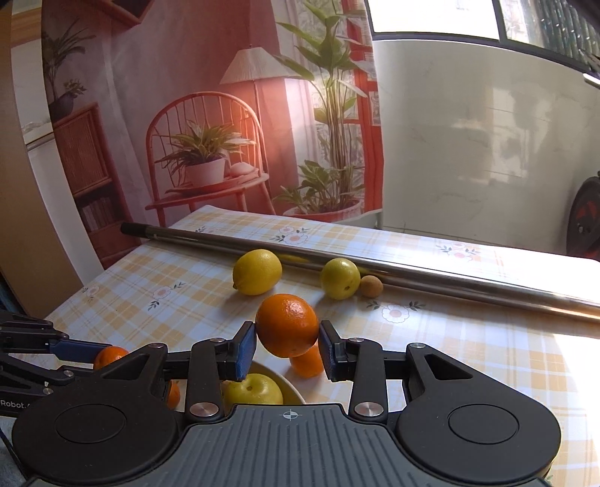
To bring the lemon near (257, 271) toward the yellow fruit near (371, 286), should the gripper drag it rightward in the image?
Yes
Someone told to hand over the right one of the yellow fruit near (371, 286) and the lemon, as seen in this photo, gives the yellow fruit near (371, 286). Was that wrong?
No
